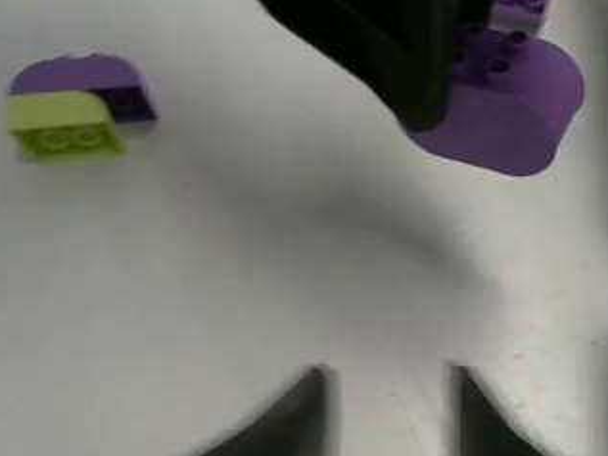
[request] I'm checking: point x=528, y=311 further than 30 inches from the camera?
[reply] no
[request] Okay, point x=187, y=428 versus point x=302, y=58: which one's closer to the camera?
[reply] point x=187, y=428
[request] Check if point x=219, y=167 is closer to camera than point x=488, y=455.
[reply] no
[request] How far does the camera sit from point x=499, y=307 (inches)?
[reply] 13.9
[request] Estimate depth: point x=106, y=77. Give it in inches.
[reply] 15.4
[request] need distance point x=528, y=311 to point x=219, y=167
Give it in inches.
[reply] 6.8
